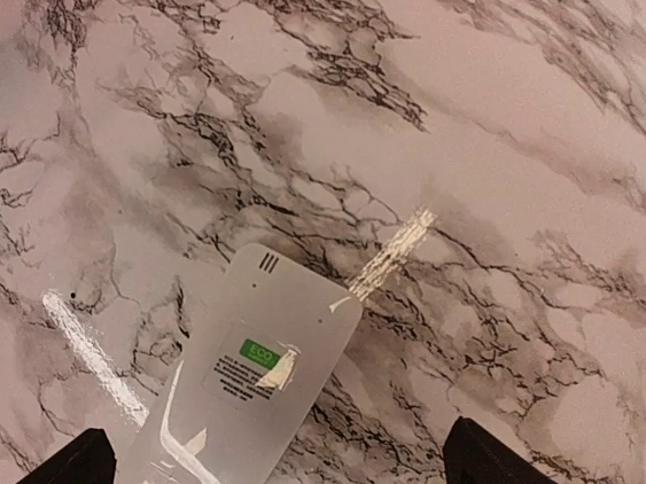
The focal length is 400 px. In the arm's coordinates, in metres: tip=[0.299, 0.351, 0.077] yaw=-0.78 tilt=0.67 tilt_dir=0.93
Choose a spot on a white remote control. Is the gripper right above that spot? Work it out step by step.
White remote control: at (256, 364)
Spot straight below the gripper: (291, 415)
Offset right in the picture ≈ -0.013 m
Offset up in the picture ≈ 0.021 m
Picture right, in the arm's axes = (cos(yaw), sin(yaw)) = (cos(-0.78), sin(-0.78)) = (0.711, -0.703)
Picture up, in the arm's axes = (-sin(yaw), cos(yaw)) = (0.703, 0.711)
Move = offset right · picture right + offset up · picture up = -0.013 · (0.711, -0.703) + 0.021 · (0.703, 0.711) = (0.006, 0.024) m
Goal = tip + move = (0.299, 0.351) + (0.006, 0.024) = (0.305, 0.375) m
Length of the move = √(0.006² + 0.024²) = 0.025 m
Lined up (within 0.02 m)? 0.025 ≥ 0.02, so no
